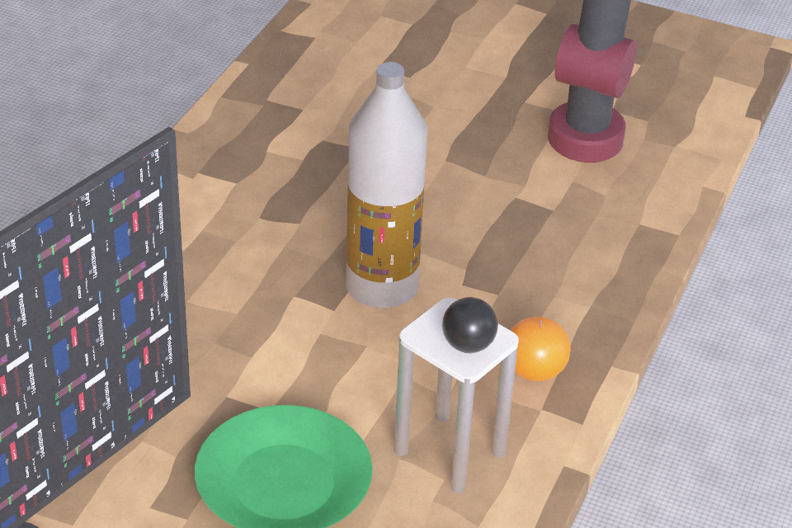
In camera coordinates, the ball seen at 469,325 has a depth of six feet.
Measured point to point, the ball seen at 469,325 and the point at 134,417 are one foot apart.
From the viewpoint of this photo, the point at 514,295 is seven feet away.
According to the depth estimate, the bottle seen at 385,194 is seven feet from the camera.
